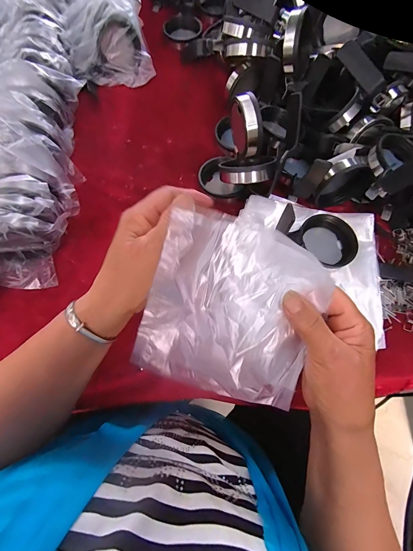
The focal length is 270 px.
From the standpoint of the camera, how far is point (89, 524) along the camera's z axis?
0.17 metres

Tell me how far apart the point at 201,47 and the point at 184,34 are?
12.1 centimetres

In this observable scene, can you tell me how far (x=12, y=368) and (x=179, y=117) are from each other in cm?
42.0

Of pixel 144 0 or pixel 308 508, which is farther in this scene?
pixel 144 0

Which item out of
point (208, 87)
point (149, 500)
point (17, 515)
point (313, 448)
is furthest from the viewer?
point (208, 87)

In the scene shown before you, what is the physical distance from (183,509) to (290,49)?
1.605 feet

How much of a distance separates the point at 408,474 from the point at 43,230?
1.27 meters

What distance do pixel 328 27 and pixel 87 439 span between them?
0.67 m

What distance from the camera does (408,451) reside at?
3.015 ft

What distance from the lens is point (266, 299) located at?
235mm

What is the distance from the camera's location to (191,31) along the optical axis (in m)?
0.52

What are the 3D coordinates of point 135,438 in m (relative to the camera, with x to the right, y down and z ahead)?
(-0.070, 0.161, 0.267)

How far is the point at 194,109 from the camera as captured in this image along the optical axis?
452 millimetres

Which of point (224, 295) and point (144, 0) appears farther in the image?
point (144, 0)

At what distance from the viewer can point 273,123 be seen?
399 millimetres

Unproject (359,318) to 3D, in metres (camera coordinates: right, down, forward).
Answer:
(0.123, 0.035, 0.218)

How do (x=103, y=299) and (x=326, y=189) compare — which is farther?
(x=326, y=189)

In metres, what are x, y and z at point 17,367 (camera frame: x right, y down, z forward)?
(-0.156, 0.076, 0.223)

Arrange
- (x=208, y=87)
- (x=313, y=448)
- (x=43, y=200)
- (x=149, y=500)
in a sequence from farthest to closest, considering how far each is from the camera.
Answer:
(x=208, y=87)
(x=43, y=200)
(x=313, y=448)
(x=149, y=500)

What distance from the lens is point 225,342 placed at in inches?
8.96

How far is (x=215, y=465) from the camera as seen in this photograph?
267 millimetres

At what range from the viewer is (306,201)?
376 millimetres

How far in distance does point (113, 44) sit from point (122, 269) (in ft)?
1.46
